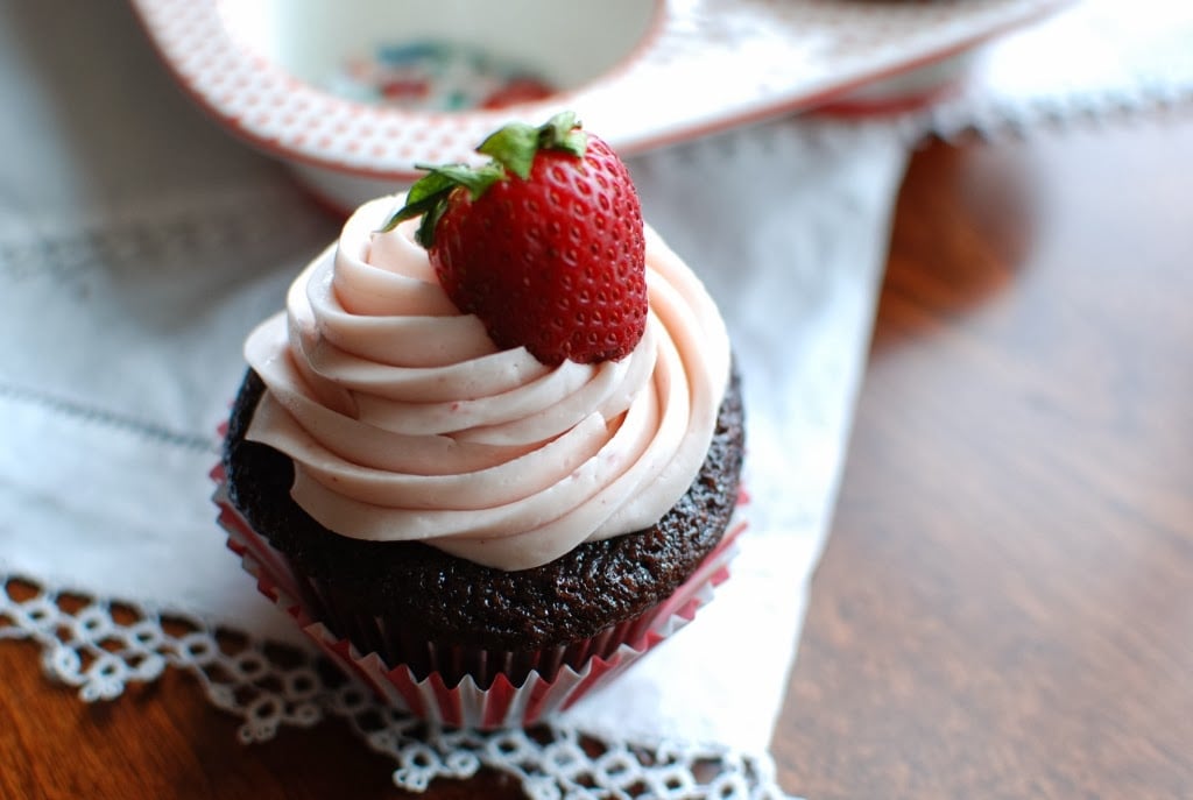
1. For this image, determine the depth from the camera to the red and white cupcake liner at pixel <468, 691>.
24.7 cm.
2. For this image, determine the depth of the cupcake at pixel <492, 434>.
23.4 cm.
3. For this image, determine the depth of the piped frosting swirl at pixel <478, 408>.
23.1 cm.
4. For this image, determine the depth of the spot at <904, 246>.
33.7 cm.
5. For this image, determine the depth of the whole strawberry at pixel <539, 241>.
22.0 cm.
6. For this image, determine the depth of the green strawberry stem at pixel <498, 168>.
21.9 cm.
